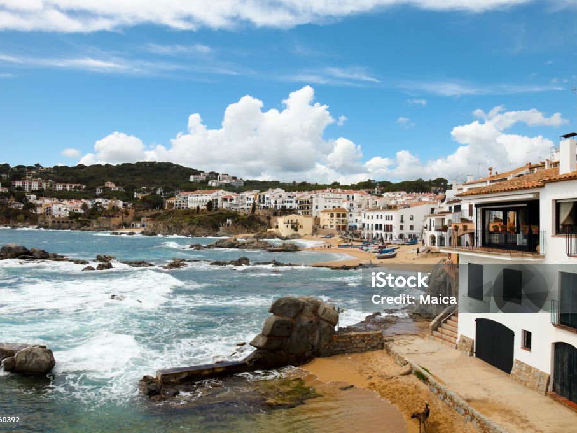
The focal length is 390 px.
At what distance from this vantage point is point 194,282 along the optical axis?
38.3 meters

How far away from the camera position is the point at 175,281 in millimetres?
37246

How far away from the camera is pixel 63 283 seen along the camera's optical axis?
34.7m

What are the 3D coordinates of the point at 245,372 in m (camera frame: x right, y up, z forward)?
(-1.64, -5.94, 15.10)

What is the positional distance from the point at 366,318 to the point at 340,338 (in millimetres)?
6776

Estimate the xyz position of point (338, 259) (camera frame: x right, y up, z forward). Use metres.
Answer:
(7.76, -6.65, 60.60)

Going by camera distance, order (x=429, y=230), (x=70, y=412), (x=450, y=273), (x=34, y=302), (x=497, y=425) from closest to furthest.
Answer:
(x=497, y=425) → (x=70, y=412) → (x=450, y=273) → (x=34, y=302) → (x=429, y=230)

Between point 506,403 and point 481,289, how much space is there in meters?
4.29

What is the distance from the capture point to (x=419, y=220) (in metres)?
74.1

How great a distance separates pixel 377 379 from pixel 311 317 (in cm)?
370

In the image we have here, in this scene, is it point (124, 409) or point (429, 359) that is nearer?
point (124, 409)

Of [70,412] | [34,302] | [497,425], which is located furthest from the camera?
[34,302]

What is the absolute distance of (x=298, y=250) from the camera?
74.3 m

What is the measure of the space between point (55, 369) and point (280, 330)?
8777 millimetres

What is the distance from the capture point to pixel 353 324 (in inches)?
858

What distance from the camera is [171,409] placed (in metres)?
12.2

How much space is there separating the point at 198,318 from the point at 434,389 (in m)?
15.0

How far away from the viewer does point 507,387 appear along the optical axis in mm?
11648

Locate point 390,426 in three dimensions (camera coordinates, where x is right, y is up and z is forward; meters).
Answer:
(2.86, -5.85, 10.94)

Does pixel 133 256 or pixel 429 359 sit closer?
pixel 429 359

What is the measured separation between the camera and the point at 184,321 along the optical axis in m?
22.7

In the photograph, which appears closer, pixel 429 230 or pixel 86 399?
pixel 86 399

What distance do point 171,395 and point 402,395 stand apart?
24.7 ft
